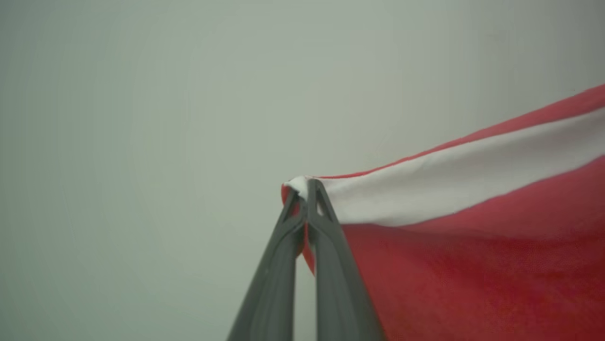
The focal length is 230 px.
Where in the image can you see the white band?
(449, 189)

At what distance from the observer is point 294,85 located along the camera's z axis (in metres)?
0.448

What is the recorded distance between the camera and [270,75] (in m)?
0.441

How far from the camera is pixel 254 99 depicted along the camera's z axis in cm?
44.4

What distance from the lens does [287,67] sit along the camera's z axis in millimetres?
445
